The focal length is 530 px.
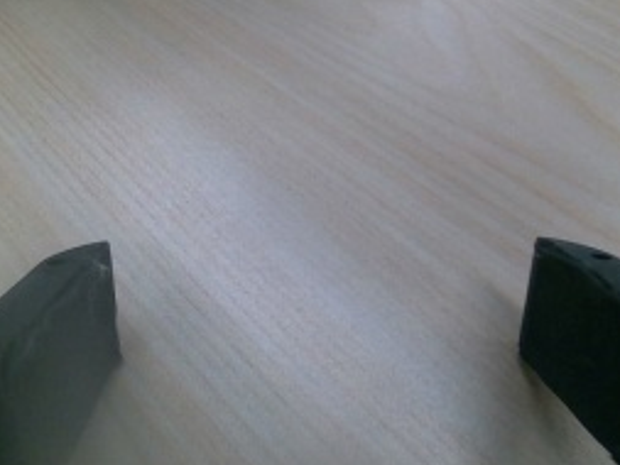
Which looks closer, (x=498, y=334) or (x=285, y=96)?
(x=498, y=334)

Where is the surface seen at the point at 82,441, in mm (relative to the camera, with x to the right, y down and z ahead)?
(-41, 38, 92)

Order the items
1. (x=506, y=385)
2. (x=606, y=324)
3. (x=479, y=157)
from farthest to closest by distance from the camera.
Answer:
(x=479, y=157), (x=506, y=385), (x=606, y=324)

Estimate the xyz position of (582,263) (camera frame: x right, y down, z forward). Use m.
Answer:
(0.039, 0.004, 0.080)

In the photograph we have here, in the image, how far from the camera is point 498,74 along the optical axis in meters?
0.14

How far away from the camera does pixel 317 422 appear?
9.6cm

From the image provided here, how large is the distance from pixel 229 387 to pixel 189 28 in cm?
10.0

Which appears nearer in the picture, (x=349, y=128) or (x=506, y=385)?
(x=506, y=385)

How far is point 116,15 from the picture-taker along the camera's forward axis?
14.8cm

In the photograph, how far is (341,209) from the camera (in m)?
0.12

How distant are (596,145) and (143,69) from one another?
0.375 ft

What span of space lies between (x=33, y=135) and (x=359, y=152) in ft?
0.26

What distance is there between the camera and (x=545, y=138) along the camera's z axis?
13.2 cm

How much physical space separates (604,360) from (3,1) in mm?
172

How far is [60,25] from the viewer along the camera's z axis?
5.71 inches

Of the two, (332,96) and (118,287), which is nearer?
(118,287)

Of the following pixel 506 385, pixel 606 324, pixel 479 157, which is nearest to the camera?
pixel 606 324

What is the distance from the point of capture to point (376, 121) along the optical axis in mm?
132

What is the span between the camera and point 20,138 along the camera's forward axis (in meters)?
0.12

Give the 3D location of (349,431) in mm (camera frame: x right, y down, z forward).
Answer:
(7, 36, 96)

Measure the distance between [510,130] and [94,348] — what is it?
106 mm

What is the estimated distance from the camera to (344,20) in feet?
0.49

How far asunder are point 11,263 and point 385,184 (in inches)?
3.30
